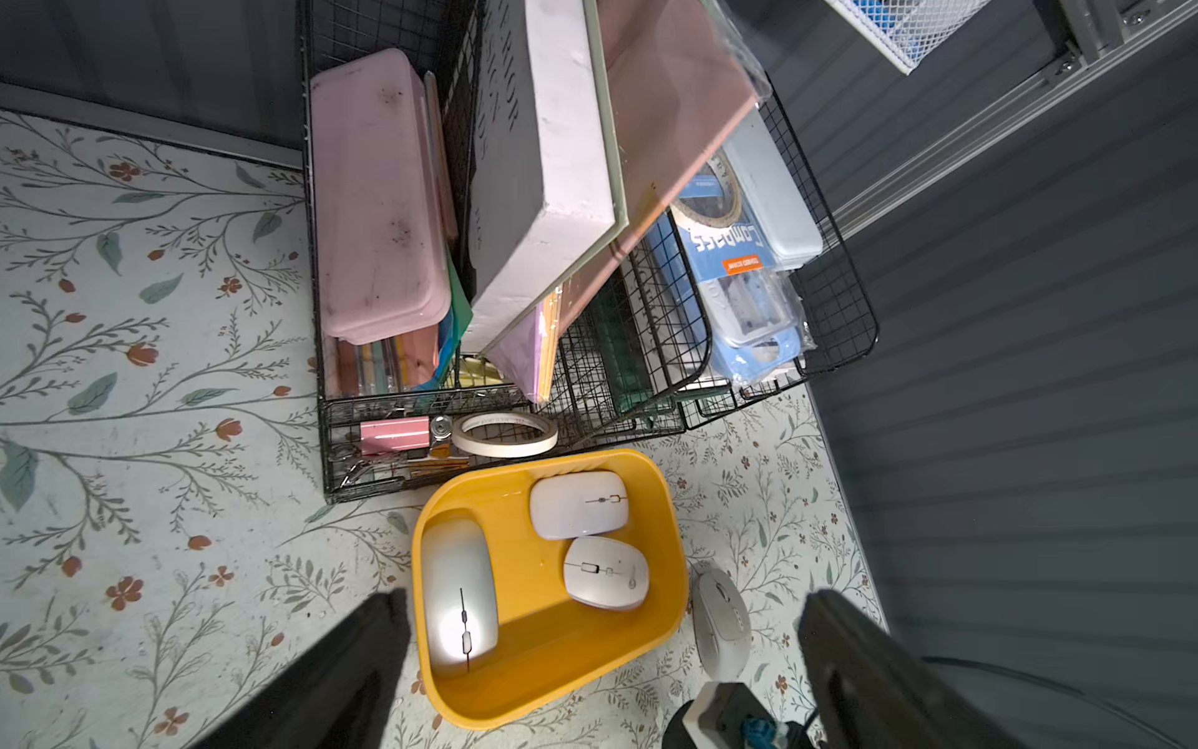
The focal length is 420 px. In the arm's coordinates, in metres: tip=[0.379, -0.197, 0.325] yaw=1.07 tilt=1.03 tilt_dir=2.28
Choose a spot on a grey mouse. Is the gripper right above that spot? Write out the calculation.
Grey mouse: pixel (455, 555)
Spot straight below the gripper: (414, 601)
Error right in the image: about 0.029 m
Error up in the image: about 0.030 m
Image right, in the arm's axes = (cos(yaw), sin(yaw)) = (cos(1.07), sin(1.07)) = (0.480, 0.877)
Image up, in the arm's axes = (-sin(yaw), cos(yaw)) = (-0.877, 0.480)
Move = error right * image right + error up * image up = 0.029 * (0.480, 0.877) + 0.030 * (-0.877, 0.480) = (-0.012, 0.040) m
Goal = tip + move = (0.379, -0.197) + (-0.012, 0.040) = (0.367, -0.157) m
Distance to move = sqrt((-0.012)^2 + 0.040^2) = 0.042 m
Lined up (within 0.02 m)? 0.042 >= 0.02, so no
